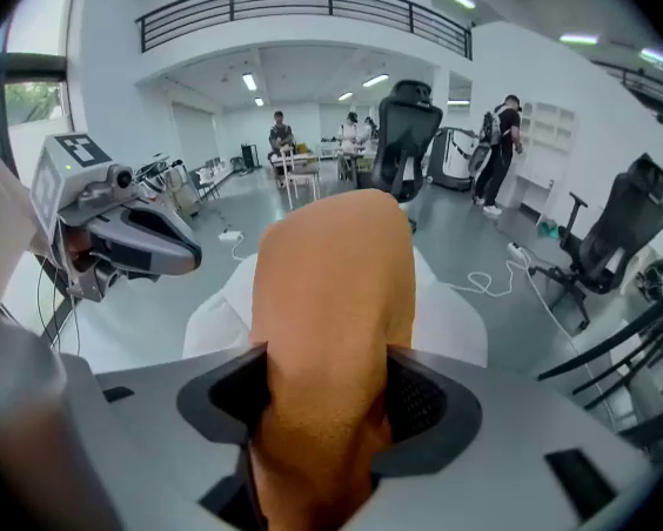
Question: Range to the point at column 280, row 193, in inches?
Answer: 104.9 in.

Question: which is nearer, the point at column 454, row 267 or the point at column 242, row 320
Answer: The point at column 242, row 320.

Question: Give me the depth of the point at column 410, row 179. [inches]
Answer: 44.8 in.

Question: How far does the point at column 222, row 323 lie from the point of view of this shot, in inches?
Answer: 19.6 in.

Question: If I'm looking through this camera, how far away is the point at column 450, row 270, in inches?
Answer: 44.9 in.

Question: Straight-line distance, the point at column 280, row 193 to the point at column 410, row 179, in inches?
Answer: 84.2 in.

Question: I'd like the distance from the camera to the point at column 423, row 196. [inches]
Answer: 92.3 in.

